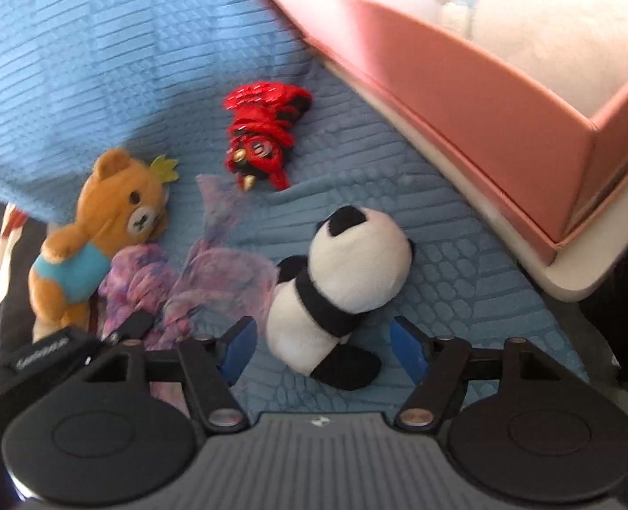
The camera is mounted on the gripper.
Estimate how far from the lens point column 363, row 201 is. No need to be exact.
0.22 metres
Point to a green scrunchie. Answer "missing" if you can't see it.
missing
Find a white plush and give the pixel. Answer "missing" if you can't see it.
column 558, row 36
How far from the camera would you say the panda plush is? No need to be exact. Answer "missing" if you can't see it.
0.16 metres
Are the camera and point column 188, row 155 separated by more than 0.1 metres? (yes/no)
yes
